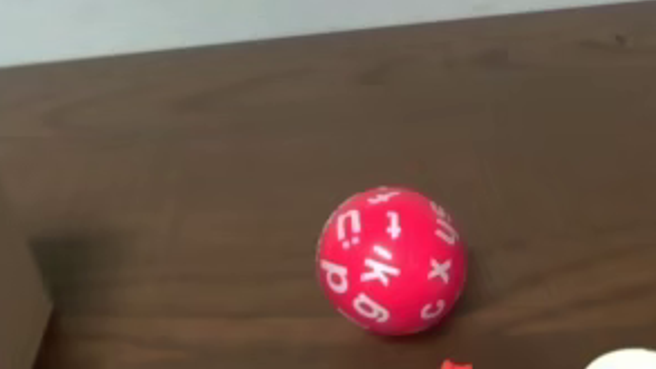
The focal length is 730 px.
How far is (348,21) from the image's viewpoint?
602 mm

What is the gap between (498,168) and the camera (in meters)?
0.418

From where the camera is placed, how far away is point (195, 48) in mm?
615

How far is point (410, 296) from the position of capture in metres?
0.290

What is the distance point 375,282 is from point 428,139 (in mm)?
182

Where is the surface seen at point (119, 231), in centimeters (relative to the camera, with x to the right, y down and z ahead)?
(-11.8, 2.6, 41.4)

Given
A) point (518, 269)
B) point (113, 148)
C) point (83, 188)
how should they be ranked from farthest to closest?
1. point (113, 148)
2. point (83, 188)
3. point (518, 269)

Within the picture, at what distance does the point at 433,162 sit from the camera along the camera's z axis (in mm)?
432

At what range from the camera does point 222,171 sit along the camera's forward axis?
45.1 centimetres

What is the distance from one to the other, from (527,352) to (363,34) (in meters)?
0.348

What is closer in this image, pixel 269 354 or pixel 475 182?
pixel 269 354

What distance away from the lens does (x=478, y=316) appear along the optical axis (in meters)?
0.329

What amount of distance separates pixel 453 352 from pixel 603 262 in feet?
0.293

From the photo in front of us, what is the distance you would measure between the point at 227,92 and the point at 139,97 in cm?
6.9

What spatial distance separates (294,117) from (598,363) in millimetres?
269

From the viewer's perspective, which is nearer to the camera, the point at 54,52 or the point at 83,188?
the point at 83,188

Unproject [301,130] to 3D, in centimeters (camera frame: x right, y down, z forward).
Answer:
(-1.8, -3.6, 48.0)

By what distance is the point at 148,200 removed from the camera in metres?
0.436

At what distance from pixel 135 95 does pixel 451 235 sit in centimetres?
33.5

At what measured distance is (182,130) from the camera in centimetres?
50.0

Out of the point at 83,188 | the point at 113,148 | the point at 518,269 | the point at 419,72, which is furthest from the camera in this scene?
the point at 419,72

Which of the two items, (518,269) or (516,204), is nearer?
(518,269)

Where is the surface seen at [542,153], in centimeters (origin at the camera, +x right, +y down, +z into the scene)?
(12.5, -1.9, 42.5)
